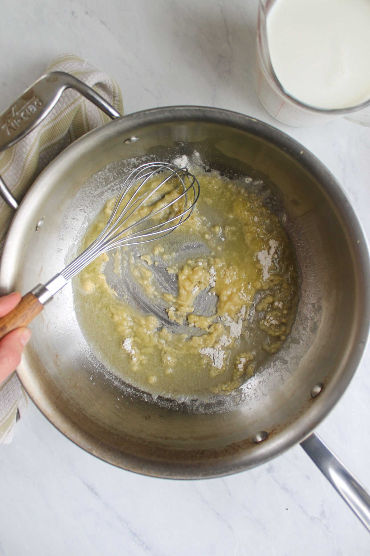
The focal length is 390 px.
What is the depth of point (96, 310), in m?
0.332
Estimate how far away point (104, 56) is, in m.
0.313
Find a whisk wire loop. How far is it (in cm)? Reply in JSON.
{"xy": [133, 206], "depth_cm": 32.9}
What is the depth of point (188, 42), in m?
0.312
